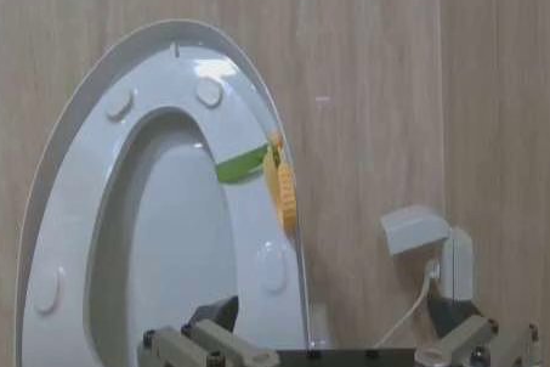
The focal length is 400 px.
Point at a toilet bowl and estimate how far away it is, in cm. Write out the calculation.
Position in the image: (154, 220)
Endpoints: (20, 250), (299, 240)
Size in the image = √((299 − 20)² + (250 − 240)²) = 279 px
Physical size ≈ 37.7 cm
Depth = focal length × physical size ÷ size in the image = 400 × 37.7 ÷ 279 = 54.1 cm
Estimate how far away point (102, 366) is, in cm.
51.4
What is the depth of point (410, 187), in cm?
84.9
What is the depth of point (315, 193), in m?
0.851
